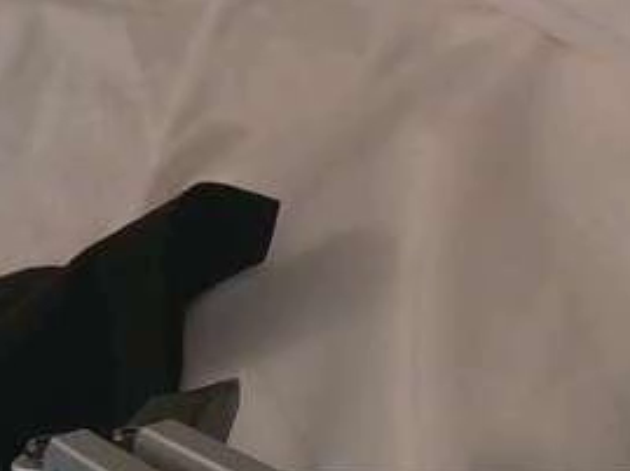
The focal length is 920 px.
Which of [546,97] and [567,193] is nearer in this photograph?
[567,193]

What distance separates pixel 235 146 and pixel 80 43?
19.5 cm

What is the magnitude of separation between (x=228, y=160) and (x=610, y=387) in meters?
0.201

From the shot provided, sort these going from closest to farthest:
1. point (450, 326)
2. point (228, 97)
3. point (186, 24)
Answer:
1. point (450, 326)
2. point (228, 97)
3. point (186, 24)

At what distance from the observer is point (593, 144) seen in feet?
1.043

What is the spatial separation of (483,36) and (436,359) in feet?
0.602

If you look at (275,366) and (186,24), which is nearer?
(275,366)

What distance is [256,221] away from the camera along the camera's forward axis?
1.067 feet

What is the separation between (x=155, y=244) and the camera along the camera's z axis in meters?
0.314

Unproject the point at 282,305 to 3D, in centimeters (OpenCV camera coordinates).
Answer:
(-1.0, 2.3, 31.4)

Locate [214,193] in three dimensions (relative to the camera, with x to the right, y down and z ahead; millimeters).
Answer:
(-34, -15, 317)

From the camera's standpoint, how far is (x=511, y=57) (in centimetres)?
37.5

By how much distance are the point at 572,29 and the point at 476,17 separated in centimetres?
8.1

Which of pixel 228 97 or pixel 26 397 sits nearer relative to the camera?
pixel 26 397

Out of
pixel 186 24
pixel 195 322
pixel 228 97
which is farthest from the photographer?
pixel 186 24

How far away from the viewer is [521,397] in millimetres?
254

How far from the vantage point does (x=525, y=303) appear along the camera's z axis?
277 millimetres

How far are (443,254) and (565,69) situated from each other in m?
0.106

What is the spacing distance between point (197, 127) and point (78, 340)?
146 mm

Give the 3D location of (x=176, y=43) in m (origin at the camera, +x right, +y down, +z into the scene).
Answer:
(-0.075, -0.106, 0.511)

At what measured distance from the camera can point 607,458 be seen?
232 mm

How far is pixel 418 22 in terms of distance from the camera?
442mm

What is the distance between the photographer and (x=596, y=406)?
243 millimetres
